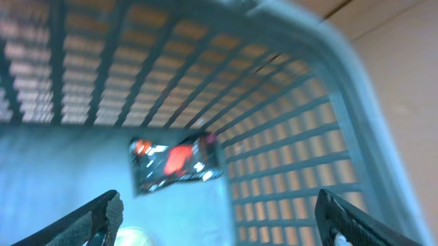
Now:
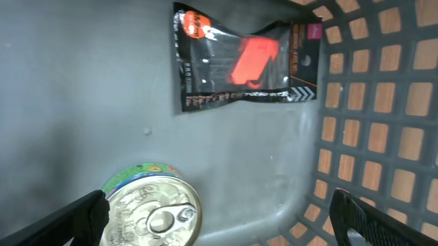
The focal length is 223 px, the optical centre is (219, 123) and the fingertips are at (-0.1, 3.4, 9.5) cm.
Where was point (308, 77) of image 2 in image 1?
[214, 163]
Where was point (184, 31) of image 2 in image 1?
[136, 150]
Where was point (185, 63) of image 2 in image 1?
[138, 167]
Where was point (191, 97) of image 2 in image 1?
[143, 184]
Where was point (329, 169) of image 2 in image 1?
[245, 217]
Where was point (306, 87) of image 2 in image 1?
[215, 169]
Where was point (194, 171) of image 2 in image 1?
[151, 231]
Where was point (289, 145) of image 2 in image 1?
[214, 207]
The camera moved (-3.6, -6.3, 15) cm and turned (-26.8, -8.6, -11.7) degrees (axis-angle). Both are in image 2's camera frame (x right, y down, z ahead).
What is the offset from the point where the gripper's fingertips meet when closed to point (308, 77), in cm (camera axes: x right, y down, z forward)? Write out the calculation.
Same point in image 1: (214, 163)
Lens distortion: small
Without the rotation = (214, 163) rotated by (26.8, 8.6, 11.7) degrees = (251, 59)
Disparity in x = 251 - 308 = -57 px
Pixels from centre = 251 - 219 = 32 px
Depth = (focal length * move right - pixels from centre * move ahead) / disparity = (223 * (-3.6) - 32 * 15) / (-57) = (-802.8 - 480) / (-57) = -1282.8 / (-57) = 22.5 cm
Right of the camera = (x - centre x) * depth / focal length = (308 - 219) * 22.5 / 223 = 9.0 cm
Down from the camera = (y - centre y) * depth / focal length = (77 - 123) * 22.5 / 223 = -4.6 cm
From the fingertips = (right, down, depth) - fingertips = (9.0, -4.6, 22.5) - (-0.1, 3.4, 9.5) = (9.1, -8.0, 13.0) cm
If I closed now, would that point be between the fingertips? no
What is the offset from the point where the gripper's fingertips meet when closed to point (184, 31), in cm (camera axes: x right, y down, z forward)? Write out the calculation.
Same point in image 1: (136, 150)
Lens distortion: small
Without the rotation = (136, 150) rotated by (26.8, 8.6, 11.7) degrees = (175, 29)
Disparity in x = 175 - 184 = -9 px, too small to triangulate
Depth by eye ~ 16.0 cm
Right of the camera = (x - centre x) * depth / focal length = (184 - 219) * 16.0 / 223 = -2.5 cm
Down from the camera = (y - centre y) * depth / focal length = (31 - 123) * 16.0 / 223 = -6.6 cm
From the fingertips = (right, down, depth) - fingertips = (-2.5, -6.6, 16.0) - (-0.1, 3.4, 9.5) = (-2.4, -10.0, 6.5) cm
If I closed now, would that point be between the fingertips? no
